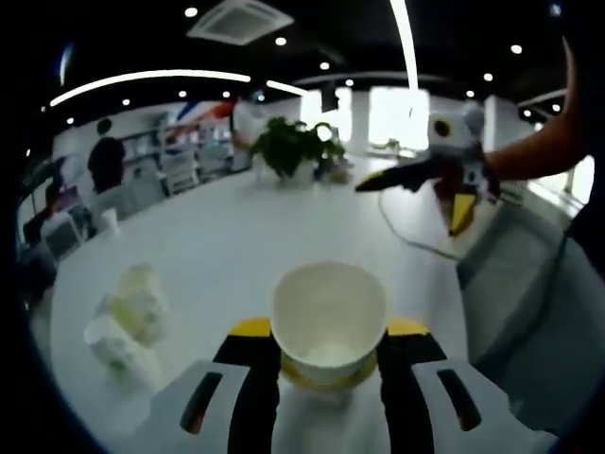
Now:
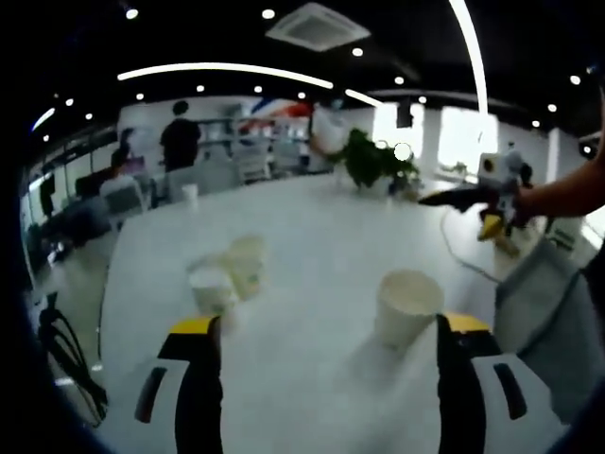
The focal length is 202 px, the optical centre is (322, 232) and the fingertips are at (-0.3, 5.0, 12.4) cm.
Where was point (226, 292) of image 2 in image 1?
[116, 346]
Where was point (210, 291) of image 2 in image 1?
[100, 347]
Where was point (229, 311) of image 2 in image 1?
[129, 366]
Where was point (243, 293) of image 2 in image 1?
[144, 337]
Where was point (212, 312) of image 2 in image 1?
[115, 370]
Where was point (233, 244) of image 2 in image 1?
[122, 279]
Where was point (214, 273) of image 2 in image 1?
[101, 324]
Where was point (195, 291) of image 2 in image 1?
[91, 348]
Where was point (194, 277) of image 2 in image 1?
[87, 331]
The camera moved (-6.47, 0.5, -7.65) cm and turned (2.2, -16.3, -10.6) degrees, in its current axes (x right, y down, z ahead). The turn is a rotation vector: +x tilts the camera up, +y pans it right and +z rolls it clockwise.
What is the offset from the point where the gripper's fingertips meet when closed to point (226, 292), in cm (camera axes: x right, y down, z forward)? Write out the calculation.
Same point in image 1: (116, 346)
Lens distortion: too large to triangulate
Estimated depth: about 21.8 cm
Right of the camera: about -11.7 cm
Down from the camera: about 7.3 cm
From the fingertips = (right, down, depth) - fingertips = (-11.7, 7.3, 21.8) - (-0.3, 5.0, 12.4) = (-11.4, 2.3, 9.4) cm
Would closing now pinch that exact spot? no
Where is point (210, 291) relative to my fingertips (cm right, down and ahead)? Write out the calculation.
Same point in image 1: (100, 347)
Lens distortion: too large to triangulate
Estimated depth: about 20.1 cm
Right of the camera: about -13.0 cm
Down from the camera: about 6.8 cm
From the fingertips = (right, down, depth) - fingertips = (-13.0, 6.8, 20.1) - (-0.3, 5.0, 12.4) = (-12.7, 1.8, 7.7) cm
Would closing now pinch that exact spot? no
